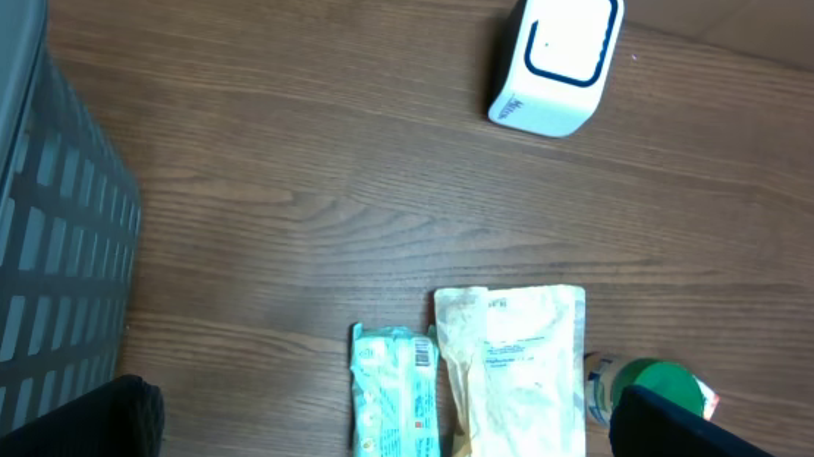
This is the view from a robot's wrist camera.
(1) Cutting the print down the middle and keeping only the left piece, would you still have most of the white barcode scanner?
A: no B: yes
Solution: A
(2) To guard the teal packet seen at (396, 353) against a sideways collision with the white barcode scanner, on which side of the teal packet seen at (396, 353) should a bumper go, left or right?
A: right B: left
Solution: A
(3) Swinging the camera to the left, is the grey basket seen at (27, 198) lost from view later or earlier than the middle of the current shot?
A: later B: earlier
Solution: A
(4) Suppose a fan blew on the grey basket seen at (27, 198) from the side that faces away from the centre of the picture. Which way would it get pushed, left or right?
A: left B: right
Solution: B
